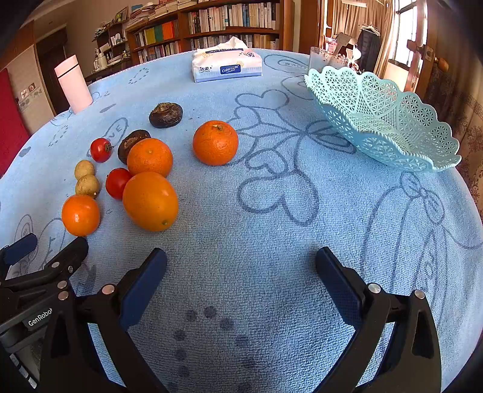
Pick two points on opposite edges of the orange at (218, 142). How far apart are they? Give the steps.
Real span ≈ 3.7 cm
Edge pixels: (192, 142), (238, 142)
Apparent span = 238 − 192 = 46 px
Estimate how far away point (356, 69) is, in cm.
206.8
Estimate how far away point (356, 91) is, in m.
0.206
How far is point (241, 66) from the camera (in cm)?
27.3
